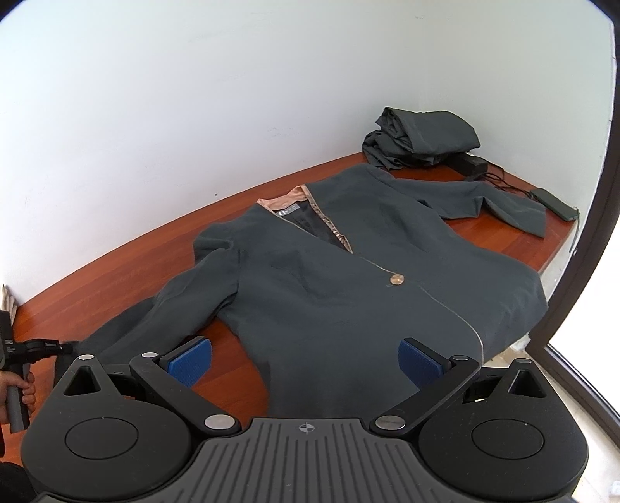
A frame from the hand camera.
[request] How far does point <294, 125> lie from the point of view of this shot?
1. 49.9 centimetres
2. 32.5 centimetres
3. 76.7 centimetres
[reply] 3.
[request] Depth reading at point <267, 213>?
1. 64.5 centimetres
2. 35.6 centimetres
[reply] 1.
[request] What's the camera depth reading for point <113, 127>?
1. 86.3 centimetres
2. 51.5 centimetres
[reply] 2.
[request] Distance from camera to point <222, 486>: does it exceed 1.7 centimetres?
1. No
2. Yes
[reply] 2.
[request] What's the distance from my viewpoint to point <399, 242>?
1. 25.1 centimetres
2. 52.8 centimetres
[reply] 2.
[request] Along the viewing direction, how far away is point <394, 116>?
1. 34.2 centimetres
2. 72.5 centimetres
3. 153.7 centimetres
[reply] 2.
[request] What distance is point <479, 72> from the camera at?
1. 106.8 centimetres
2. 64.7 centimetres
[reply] 2.
